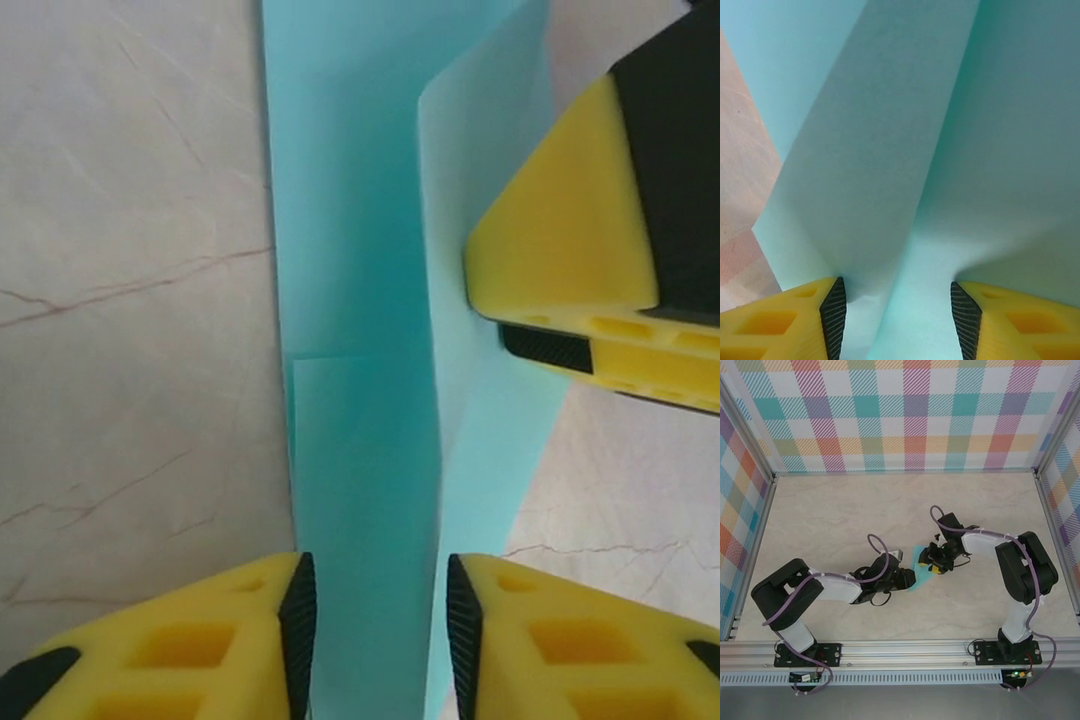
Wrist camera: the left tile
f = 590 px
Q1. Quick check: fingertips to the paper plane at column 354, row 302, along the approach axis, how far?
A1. 0.043 metres along the approach axis.

